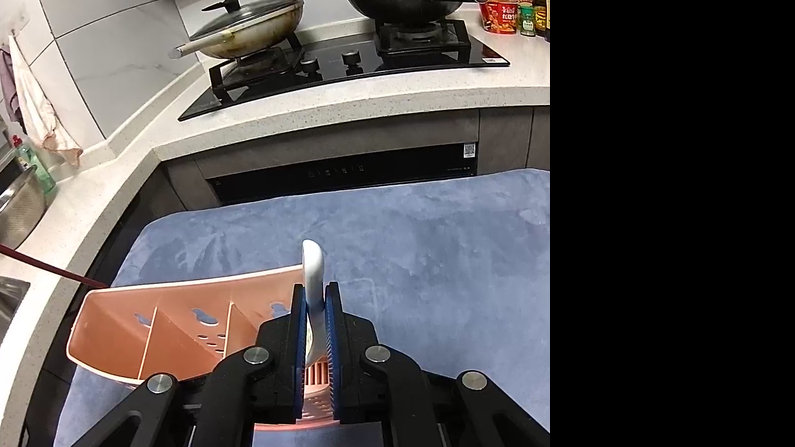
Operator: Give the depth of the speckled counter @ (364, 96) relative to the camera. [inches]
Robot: 19.2
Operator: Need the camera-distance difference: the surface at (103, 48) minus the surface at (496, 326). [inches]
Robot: 16.8
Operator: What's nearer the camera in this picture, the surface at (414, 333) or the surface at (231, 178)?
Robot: surface at (414, 333)
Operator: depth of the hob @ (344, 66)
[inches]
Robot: 24.4
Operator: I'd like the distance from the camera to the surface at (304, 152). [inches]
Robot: 23.7
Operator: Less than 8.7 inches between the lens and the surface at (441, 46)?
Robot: No.
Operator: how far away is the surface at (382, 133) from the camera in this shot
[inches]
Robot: 20.9
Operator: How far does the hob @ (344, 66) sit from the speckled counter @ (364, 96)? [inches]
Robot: 7.3
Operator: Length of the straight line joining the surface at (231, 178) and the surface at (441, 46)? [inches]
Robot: 22.6
